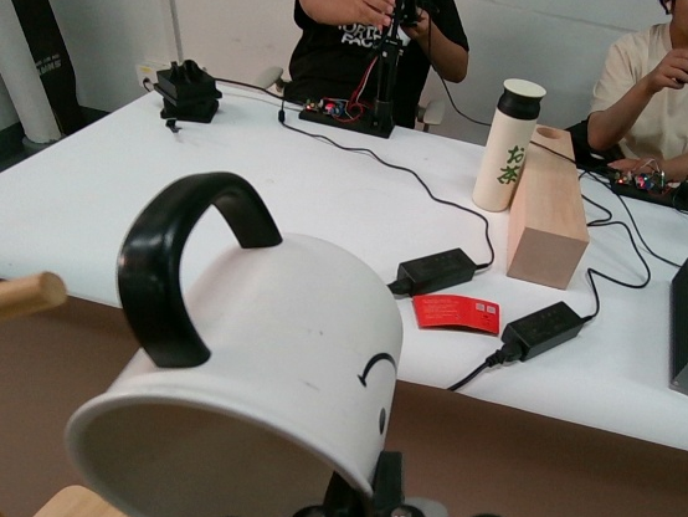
Which of the white mug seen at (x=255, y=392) or the black handle would a right-to-left scan of the image pass over first?
A. the white mug B. the black handle
A. the white mug
If I pad the canvas so the black handle ends up centred, which side needs no padding, left or right?
A. right B. left
A. right
Dragging both straight at the camera, does the black handle reach it after the bottle seen at (x=517, y=112)?
A. yes B. no
B. no
For a time-of-flight sensor at the lens, would the black handle or the bottle seen at (x=517, y=112) return its echo earlier? Pick the bottle seen at (x=517, y=112) or the black handle.
A. the black handle B. the bottle
A. the black handle
In a y-up frame laid over the photo, is the y component of the offset vector from the bottle seen at (x=517, y=112) toward the black handle negative or positive?
A. negative B. positive
A. negative
To avoid crossing, the arm entering from the image's right edge should take which object, the bottle seen at (x=517, y=112) or the white mug?
A. the bottle B. the white mug
A. the bottle
